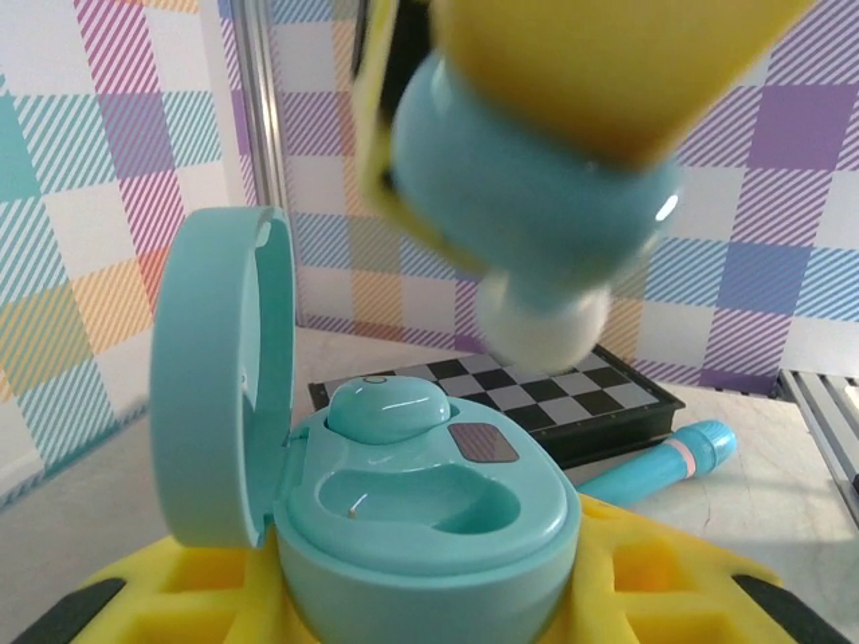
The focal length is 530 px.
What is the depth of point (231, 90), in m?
0.733
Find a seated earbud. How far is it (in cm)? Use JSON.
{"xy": [389, 407], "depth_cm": 8.3}
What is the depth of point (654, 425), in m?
0.532
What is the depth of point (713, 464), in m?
0.480
